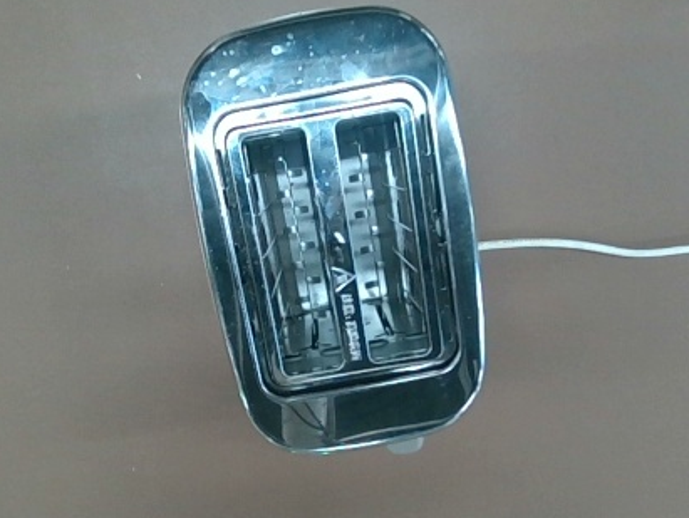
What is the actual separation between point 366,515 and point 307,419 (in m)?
0.257

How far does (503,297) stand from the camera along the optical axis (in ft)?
1.870

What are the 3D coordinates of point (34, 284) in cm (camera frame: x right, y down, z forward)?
(-26.6, 2.2, 54.5)

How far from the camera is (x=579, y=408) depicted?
23.14 inches

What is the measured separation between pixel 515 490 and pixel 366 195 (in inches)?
14.51

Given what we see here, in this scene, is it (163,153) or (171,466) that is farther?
(171,466)

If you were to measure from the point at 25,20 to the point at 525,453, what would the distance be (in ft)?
1.845

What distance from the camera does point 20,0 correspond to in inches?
20.32

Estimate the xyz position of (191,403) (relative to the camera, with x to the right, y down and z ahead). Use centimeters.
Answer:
(-13.7, 12.9, 56.7)

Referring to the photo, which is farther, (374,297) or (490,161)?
(490,161)

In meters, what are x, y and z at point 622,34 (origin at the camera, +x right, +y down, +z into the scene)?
(0.223, -0.179, 0.546)

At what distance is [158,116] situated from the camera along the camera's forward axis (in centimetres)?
53.4

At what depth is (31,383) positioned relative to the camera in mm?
557

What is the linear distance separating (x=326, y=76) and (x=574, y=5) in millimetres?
287

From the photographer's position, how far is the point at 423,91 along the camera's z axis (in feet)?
1.175

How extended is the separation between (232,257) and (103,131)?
0.239 metres

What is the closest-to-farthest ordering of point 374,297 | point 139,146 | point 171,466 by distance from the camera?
point 374,297 < point 139,146 < point 171,466

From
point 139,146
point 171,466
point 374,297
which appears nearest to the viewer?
point 374,297

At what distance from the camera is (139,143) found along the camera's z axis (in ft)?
1.757

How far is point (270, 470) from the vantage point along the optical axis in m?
0.580

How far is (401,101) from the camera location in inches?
14.14

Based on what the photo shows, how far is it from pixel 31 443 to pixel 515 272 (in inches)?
18.07
